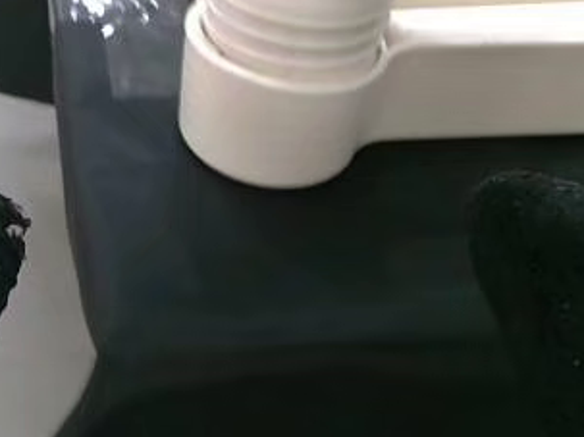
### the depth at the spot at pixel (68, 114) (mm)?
~245 millimeters.

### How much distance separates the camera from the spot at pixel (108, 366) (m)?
~0.193 meters.

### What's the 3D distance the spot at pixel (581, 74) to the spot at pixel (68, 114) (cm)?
~15.9 centimeters.

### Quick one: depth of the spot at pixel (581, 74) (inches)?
~9.8 inches.

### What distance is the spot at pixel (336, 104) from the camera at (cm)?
~21.0 centimeters.

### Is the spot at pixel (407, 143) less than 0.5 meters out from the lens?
Yep.

